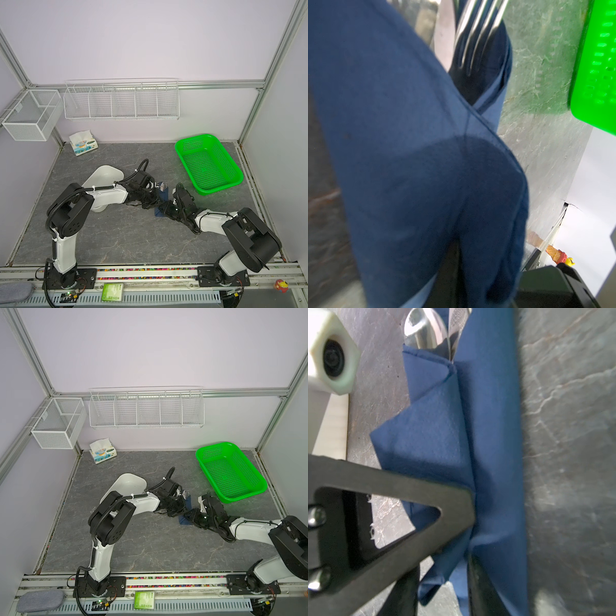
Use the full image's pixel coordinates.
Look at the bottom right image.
The picture puts the rounded spoon bowl at (425, 332) at a depth of 119 mm.
In the wrist view, the vertical jog that puts the tool tip in line with the rounded spoon bowl at (425, 332) is 105 mm up.
